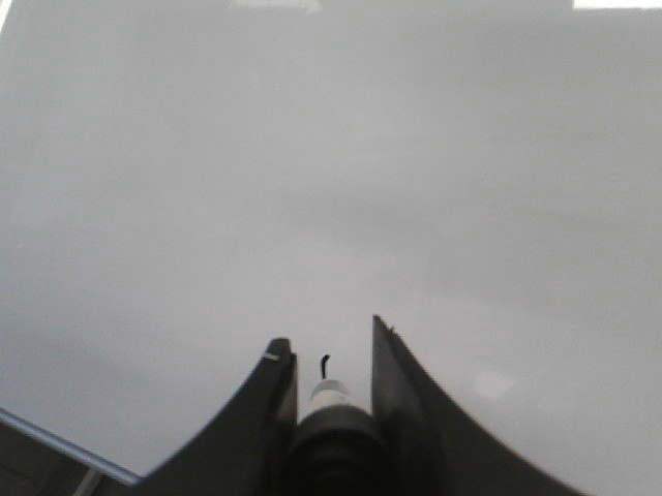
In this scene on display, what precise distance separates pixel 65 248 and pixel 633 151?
386mm

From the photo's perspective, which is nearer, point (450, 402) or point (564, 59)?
point (450, 402)

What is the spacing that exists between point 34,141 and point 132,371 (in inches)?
7.59

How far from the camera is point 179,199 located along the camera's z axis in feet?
1.10

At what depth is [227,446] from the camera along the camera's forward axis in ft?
0.24

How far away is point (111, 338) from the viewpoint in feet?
1.36

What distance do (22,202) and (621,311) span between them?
0.42 m

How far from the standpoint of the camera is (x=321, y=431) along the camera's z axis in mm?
76

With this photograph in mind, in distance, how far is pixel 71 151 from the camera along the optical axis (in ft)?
1.20

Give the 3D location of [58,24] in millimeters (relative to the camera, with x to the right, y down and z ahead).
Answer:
(-174, -137, 332)

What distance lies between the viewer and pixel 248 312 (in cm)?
34.0

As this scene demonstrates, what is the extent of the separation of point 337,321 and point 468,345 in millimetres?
78

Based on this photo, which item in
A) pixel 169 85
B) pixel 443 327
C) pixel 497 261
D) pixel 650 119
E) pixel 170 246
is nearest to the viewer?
pixel 650 119

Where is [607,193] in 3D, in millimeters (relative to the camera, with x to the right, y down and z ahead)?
(121, -18, 222)

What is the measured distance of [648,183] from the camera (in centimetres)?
21.4

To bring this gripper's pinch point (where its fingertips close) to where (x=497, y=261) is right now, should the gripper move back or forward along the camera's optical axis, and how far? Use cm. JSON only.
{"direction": "forward", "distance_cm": 13.7}

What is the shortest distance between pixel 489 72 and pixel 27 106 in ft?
1.05

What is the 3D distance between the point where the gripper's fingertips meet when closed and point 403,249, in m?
0.16

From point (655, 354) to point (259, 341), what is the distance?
0.741ft

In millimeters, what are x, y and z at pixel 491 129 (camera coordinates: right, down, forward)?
(75, -49, 235)

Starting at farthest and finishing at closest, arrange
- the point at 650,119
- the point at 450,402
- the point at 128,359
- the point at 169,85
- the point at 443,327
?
the point at 128,359 > the point at 169,85 > the point at 443,327 > the point at 650,119 > the point at 450,402

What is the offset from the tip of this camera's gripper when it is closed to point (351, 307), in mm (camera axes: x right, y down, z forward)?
(11, 10, 186)

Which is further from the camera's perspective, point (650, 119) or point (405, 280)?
point (405, 280)

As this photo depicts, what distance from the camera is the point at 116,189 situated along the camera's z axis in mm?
357

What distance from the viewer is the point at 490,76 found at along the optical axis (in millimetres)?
228

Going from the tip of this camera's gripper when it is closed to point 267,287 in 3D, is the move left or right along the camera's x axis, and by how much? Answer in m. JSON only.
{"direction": "left", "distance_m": 0.042}
